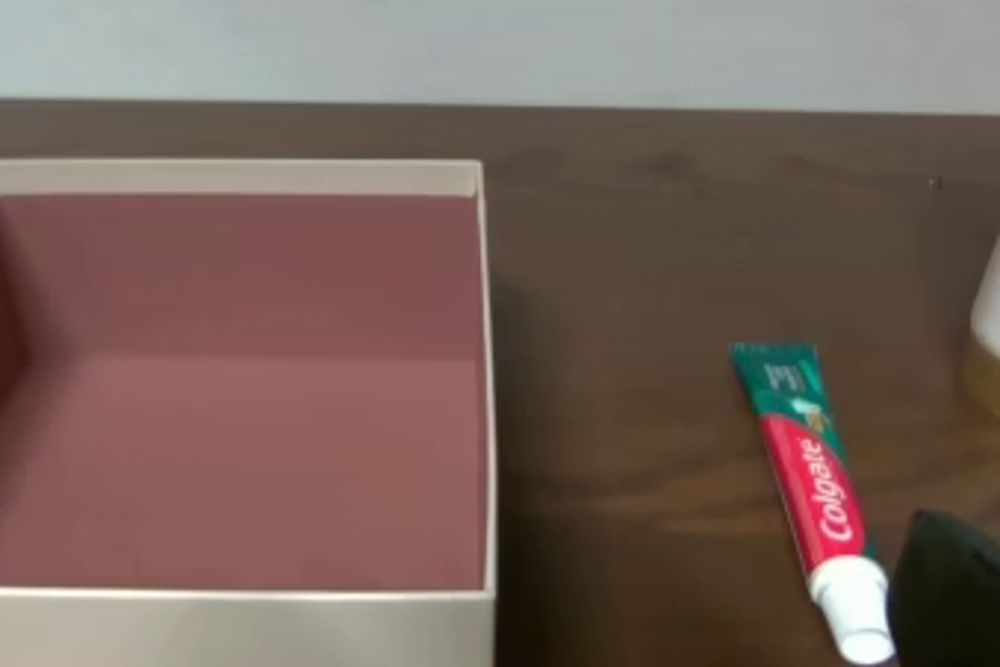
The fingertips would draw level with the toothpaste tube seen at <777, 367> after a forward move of 24.7 centimetres.
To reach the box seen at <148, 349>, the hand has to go left.
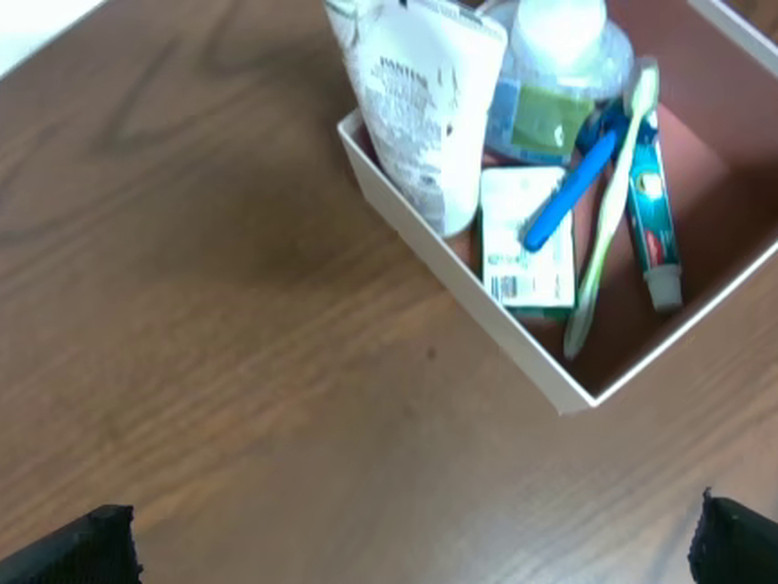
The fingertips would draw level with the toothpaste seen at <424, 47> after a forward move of 15.2 centimetres.
